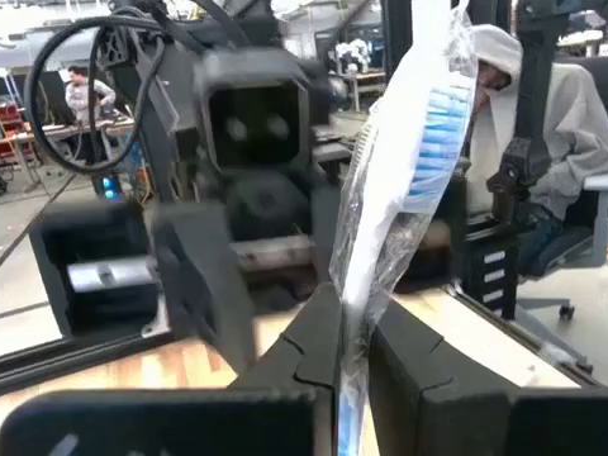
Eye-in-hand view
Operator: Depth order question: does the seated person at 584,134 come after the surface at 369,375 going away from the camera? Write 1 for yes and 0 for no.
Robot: 1
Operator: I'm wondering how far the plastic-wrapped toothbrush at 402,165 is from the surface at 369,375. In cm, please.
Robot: Somewhere around 4.5 centimetres.
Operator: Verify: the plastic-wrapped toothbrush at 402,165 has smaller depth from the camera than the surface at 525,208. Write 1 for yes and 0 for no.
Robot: 1
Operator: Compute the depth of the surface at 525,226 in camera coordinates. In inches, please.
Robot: Roughly 29.0 inches from the viewpoint.
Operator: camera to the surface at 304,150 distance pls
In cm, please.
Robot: Estimated at 18.7 centimetres.
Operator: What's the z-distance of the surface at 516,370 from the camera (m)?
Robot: It's roughly 0.470 metres from the lens.
